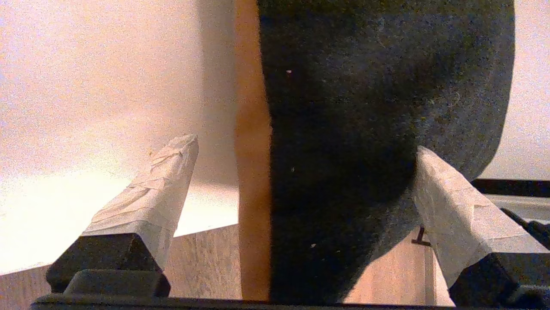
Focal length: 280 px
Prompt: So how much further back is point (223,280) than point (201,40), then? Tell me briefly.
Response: About 23.2 inches further away.

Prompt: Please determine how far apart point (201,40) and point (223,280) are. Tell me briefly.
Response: About 28.5 inches, straight-line.

